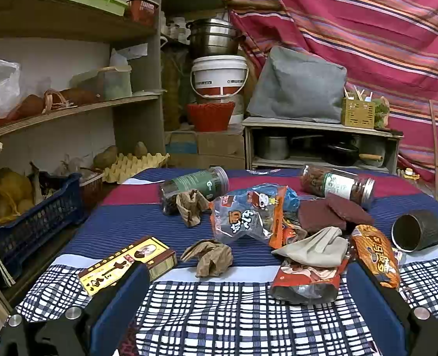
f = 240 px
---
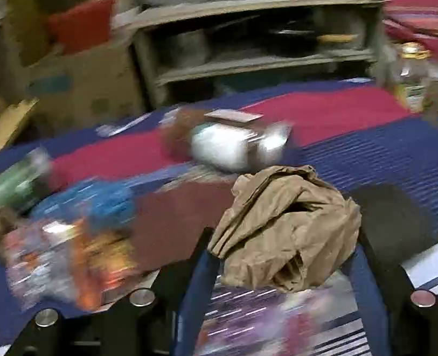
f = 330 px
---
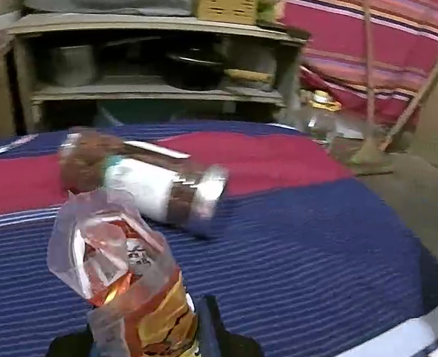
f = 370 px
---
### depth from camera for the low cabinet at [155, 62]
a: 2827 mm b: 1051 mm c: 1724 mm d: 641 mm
b: 1051 mm

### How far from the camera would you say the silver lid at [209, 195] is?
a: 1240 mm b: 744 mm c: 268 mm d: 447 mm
c: 268 mm

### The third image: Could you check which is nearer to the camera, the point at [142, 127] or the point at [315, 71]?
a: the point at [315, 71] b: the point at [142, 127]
b: the point at [142, 127]

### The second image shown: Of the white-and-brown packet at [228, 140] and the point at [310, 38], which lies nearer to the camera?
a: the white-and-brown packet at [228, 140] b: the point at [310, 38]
a: the white-and-brown packet at [228, 140]

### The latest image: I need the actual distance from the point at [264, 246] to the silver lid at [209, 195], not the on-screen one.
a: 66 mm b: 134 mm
a: 66 mm

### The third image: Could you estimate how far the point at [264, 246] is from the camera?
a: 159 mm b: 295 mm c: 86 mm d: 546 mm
b: 295 mm

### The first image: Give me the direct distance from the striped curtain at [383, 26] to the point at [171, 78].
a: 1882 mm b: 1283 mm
b: 1283 mm

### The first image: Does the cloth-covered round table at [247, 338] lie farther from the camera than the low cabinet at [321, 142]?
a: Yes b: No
b: No

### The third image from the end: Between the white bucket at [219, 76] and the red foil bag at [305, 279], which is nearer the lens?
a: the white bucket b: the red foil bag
b: the red foil bag

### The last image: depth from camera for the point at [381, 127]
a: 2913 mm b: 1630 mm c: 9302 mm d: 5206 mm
b: 1630 mm

